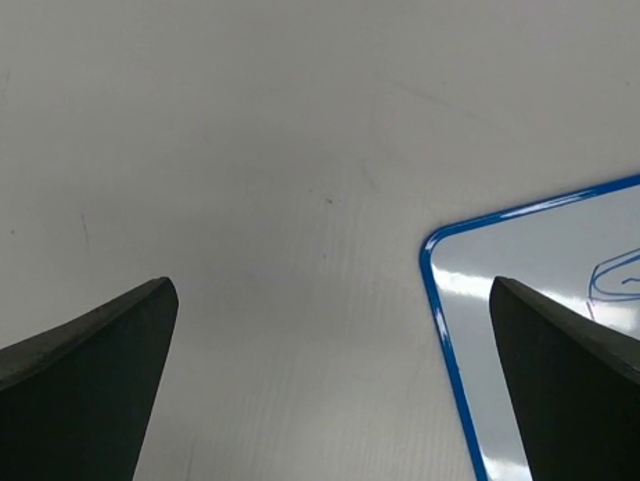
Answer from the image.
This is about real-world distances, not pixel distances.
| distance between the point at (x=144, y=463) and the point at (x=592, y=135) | 33.1 cm |
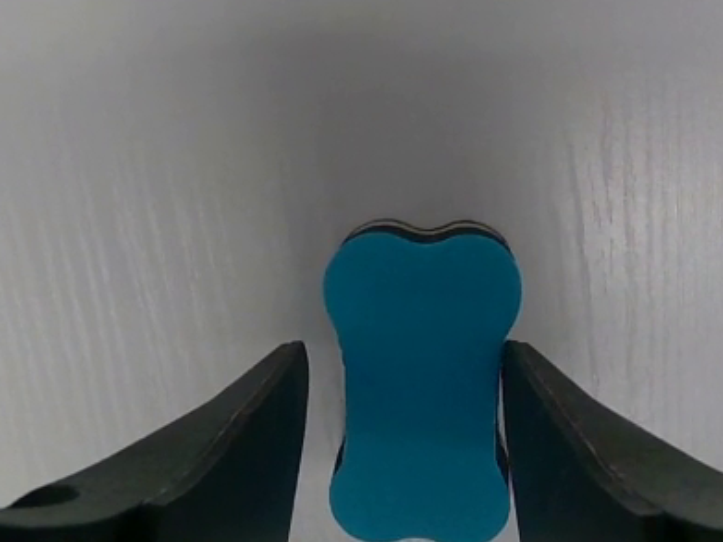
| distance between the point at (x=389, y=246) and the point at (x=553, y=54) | 5.4 cm |
